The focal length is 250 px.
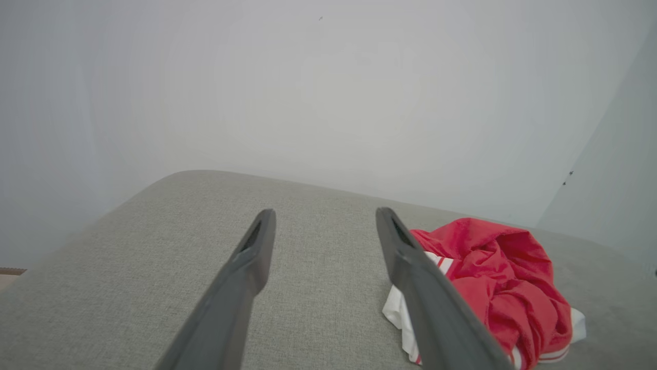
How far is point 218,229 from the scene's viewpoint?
0.342m

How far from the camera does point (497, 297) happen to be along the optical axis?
0.240 m

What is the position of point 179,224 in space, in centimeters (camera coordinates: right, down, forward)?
(-20.4, 6.6, 34.2)

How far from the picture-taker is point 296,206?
16.83 inches

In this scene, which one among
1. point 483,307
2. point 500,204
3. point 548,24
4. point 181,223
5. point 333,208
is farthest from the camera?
point 500,204

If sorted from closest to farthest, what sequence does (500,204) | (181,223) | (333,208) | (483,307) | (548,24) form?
(483,307) → (181,223) → (333,208) → (548,24) → (500,204)

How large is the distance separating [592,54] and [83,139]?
1354mm

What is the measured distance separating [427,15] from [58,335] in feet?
2.509

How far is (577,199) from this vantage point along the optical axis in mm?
749

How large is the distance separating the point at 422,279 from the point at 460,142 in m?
0.703

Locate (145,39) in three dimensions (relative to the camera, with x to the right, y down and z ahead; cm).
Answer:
(-41.7, -31.5, 55.7)

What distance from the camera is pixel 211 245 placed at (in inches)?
12.31

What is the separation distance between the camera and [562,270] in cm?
38.5

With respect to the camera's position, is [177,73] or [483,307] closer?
[483,307]

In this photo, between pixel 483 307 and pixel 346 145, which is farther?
pixel 346 145

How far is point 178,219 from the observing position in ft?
1.164

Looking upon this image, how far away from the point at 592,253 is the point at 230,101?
84.5cm

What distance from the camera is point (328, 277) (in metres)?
0.295

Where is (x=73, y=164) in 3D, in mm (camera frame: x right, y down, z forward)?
(-687, -33, 649)

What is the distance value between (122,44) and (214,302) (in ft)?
2.461

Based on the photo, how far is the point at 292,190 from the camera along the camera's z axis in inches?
18.99

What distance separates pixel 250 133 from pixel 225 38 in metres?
0.221
